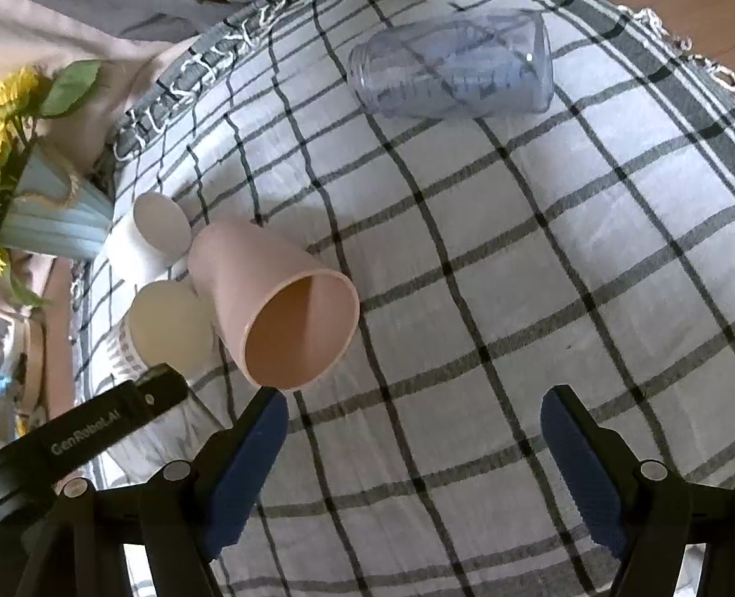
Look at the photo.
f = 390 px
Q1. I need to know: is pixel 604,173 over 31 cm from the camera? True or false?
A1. False

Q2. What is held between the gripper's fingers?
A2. Nothing

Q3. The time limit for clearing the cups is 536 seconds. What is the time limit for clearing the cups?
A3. 536 seconds

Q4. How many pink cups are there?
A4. One

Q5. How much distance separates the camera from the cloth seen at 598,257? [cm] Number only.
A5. 17.5

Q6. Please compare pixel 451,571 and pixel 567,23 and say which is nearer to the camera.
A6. pixel 451,571

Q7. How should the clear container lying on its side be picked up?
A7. Close the fingers gently across its narrow width so it doesn't roll away or get squashed.

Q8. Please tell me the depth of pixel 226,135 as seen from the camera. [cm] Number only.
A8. 36.0

